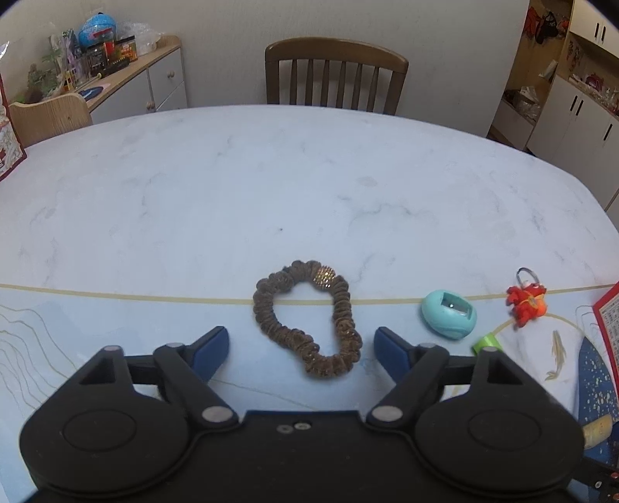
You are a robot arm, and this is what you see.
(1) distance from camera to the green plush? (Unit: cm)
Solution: not found
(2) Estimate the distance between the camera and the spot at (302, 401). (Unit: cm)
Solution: approx. 14.7 centimetres
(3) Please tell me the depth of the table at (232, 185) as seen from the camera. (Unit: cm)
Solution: approx. 25.3 centimetres
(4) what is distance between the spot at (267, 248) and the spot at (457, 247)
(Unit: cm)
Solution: approx. 16.1 centimetres
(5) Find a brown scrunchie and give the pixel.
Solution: (307, 319)
